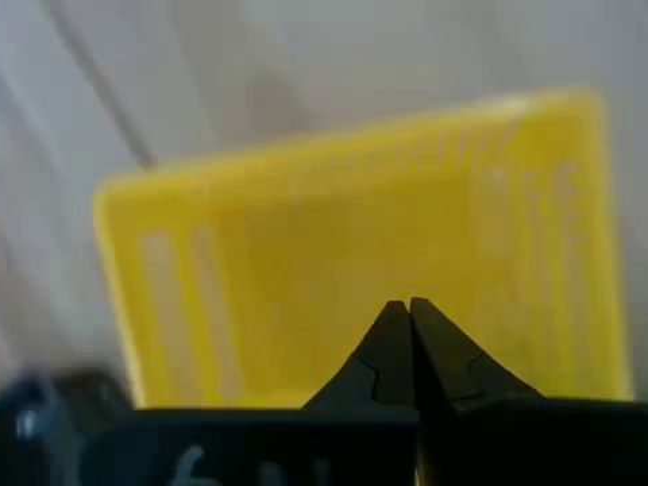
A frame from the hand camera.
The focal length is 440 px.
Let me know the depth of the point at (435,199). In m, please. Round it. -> 0.18
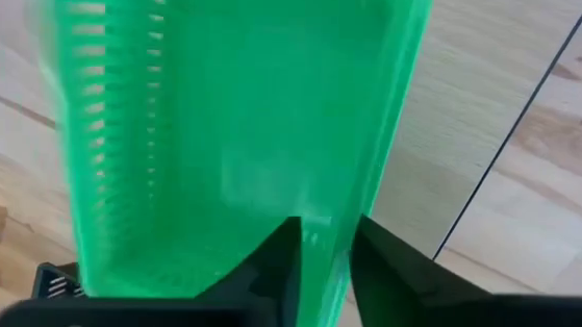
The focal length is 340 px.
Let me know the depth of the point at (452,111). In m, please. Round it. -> 0.22
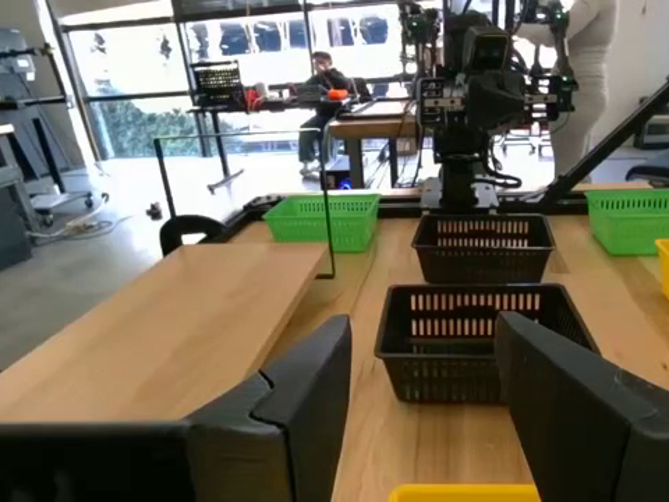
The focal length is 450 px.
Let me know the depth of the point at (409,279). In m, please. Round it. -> 0.55
